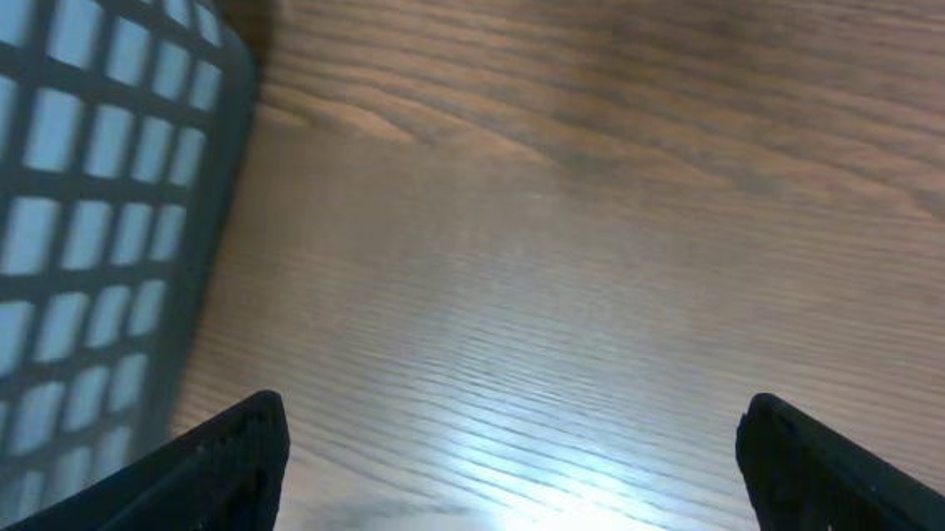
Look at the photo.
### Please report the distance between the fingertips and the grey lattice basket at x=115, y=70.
It's 19.9 centimetres.

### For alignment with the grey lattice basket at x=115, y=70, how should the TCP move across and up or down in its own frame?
Go 14.4 centimetres left and 3.9 centimetres up.

